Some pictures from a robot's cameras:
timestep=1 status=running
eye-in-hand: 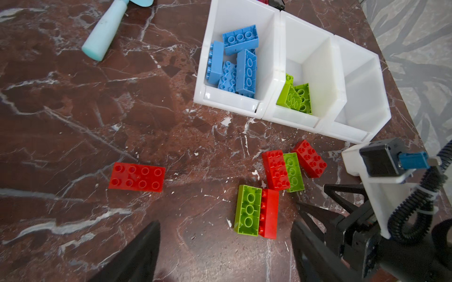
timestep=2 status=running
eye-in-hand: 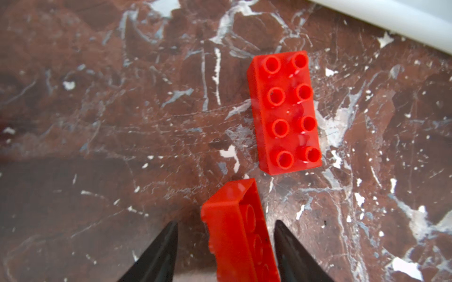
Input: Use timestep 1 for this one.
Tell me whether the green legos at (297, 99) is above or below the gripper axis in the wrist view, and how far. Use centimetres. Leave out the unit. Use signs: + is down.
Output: -1.8
